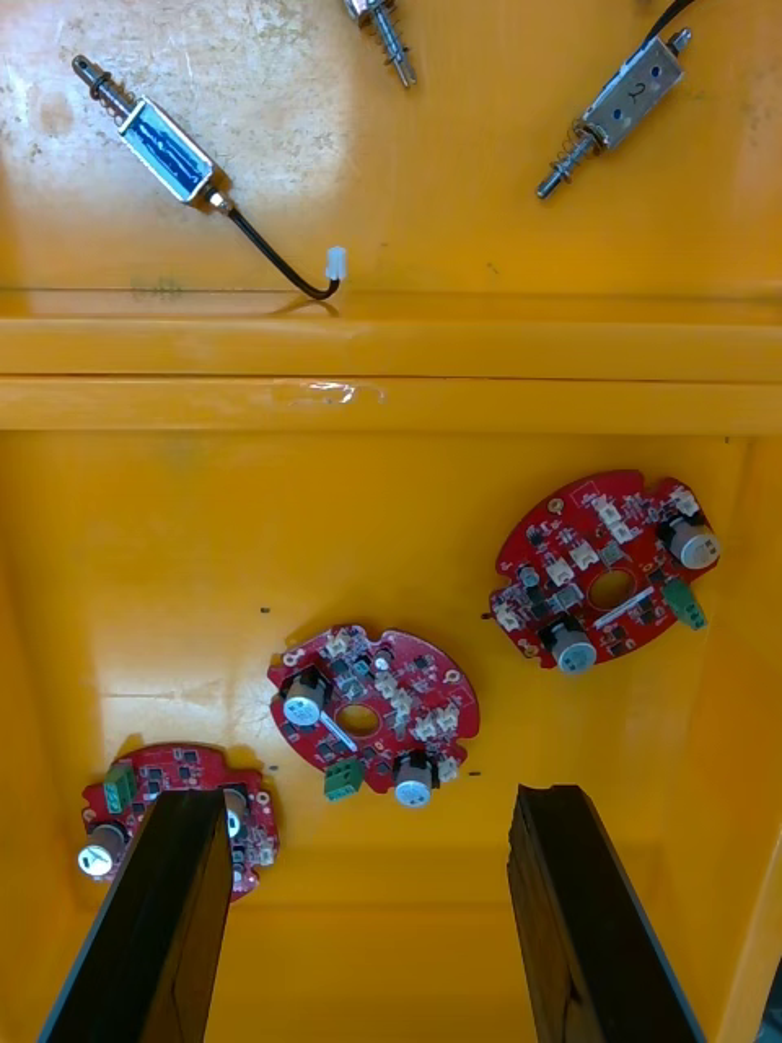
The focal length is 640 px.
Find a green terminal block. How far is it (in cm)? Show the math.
Position in the image: (341, 779)
Edge pixels: (325, 786), (362, 773)
Size in pixels = √((362 - 325)² + (786 - 773)²) = 39 px
Physical size ≈ 1.8 cm
Distance from the camera = focal length · physical size / size in pixels = 640 · 1.8 / 39 = 29.5 cm
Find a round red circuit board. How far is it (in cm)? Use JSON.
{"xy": [406, 693], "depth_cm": 27.2}
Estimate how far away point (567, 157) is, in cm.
20.6
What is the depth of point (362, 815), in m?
0.313
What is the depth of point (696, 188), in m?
0.218
